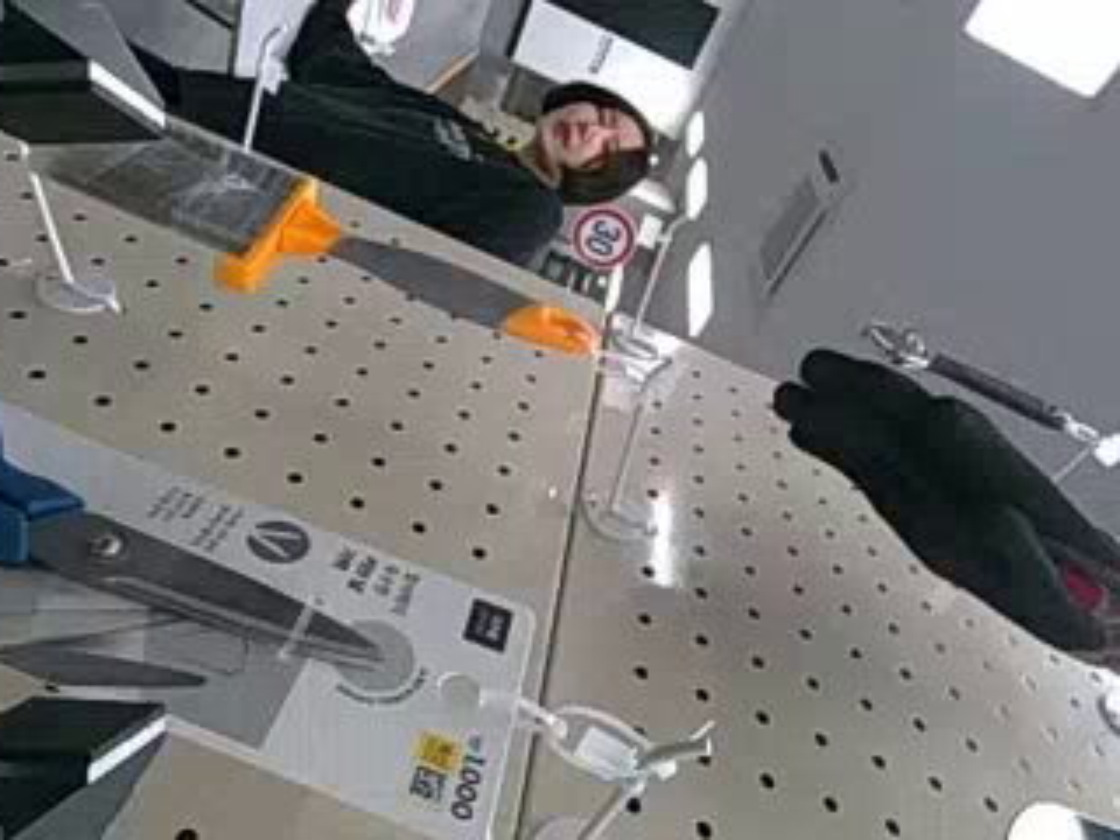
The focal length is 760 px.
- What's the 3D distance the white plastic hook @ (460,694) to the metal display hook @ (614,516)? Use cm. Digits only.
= 21.0
